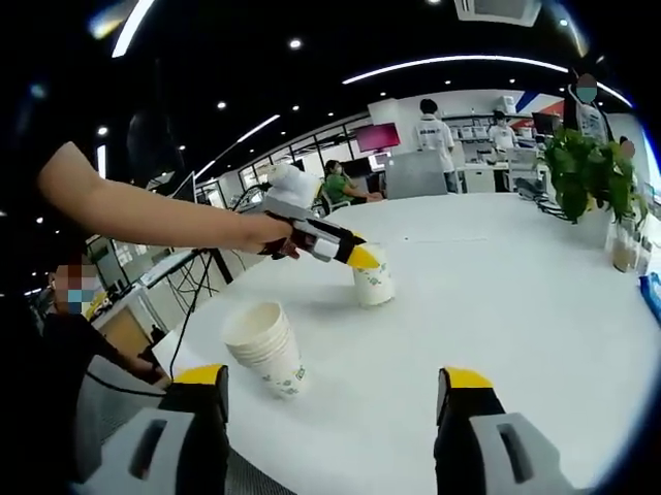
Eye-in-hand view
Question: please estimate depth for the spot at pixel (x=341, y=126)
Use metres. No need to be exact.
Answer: 4.73 m

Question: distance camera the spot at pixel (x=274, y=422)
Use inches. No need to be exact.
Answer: 8 in

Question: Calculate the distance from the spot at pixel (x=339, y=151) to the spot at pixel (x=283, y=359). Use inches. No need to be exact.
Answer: 221 in

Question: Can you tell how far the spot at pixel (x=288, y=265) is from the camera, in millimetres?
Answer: 654 mm

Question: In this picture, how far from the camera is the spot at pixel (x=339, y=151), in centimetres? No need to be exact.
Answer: 497 cm

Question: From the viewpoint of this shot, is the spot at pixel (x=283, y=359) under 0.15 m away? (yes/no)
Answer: no

